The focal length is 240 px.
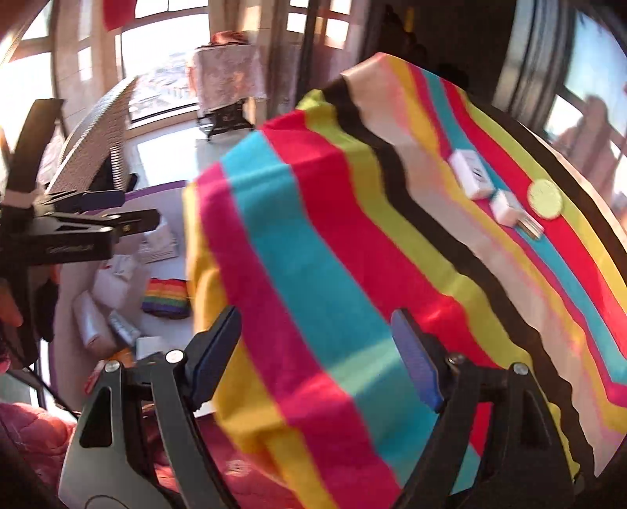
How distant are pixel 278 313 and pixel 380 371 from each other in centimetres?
8.3

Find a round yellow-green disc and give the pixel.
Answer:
(545, 197)

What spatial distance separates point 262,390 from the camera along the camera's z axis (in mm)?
129

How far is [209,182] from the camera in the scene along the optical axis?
233 mm

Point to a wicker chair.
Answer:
(93, 149)

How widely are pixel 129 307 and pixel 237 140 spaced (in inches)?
65.17

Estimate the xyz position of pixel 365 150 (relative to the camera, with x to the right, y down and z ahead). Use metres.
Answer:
(0.055, -0.109, 0.260)

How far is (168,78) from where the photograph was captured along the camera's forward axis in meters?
1.691

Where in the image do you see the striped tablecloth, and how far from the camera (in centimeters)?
(352, 254), 21.5 centimeters

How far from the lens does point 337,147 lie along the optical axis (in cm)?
24.9

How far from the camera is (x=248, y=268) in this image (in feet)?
0.619

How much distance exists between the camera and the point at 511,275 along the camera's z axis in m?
0.224

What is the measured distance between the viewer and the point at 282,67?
1.400 metres

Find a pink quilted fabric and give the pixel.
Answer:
(35,430)

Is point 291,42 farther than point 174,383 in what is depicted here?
Yes

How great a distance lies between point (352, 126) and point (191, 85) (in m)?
2.279

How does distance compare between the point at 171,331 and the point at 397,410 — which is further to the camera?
the point at 171,331

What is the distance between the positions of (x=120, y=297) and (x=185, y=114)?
232.3 centimetres

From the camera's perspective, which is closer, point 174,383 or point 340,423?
point 174,383

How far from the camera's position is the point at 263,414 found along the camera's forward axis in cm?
11.6

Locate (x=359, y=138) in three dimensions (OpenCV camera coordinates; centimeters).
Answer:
(5.3, -13.2, 27.6)
